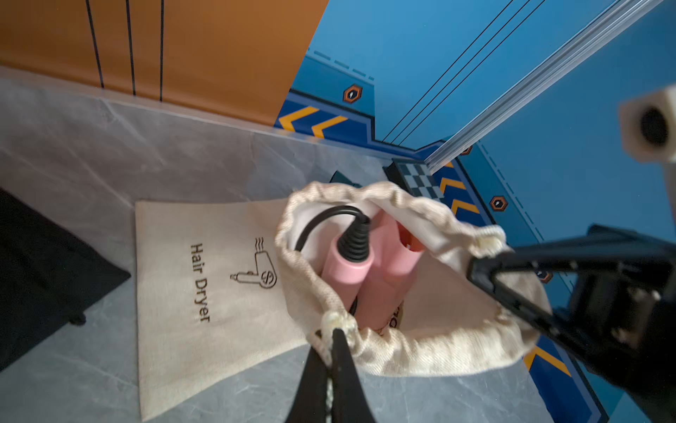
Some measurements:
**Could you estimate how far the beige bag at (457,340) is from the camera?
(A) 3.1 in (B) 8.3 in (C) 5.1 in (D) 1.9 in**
C

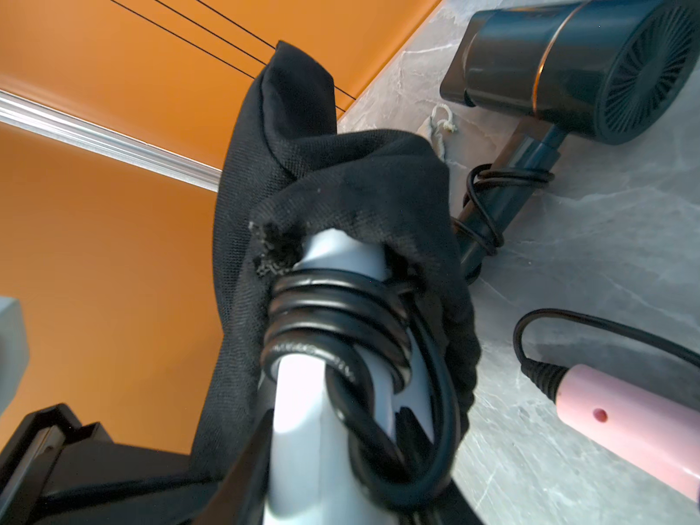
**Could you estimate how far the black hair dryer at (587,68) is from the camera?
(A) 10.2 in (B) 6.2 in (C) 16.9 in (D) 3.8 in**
B

